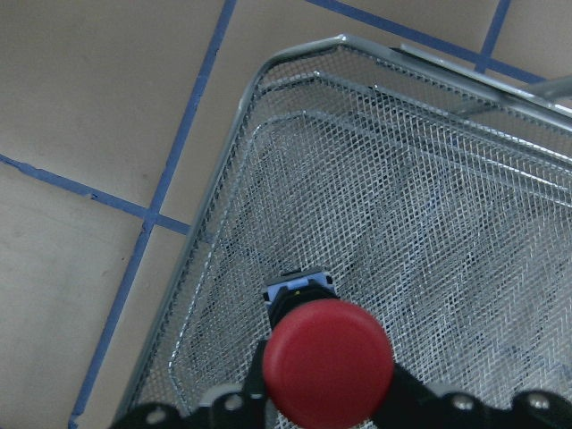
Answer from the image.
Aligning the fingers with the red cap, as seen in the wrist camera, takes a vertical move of 17 mm up.
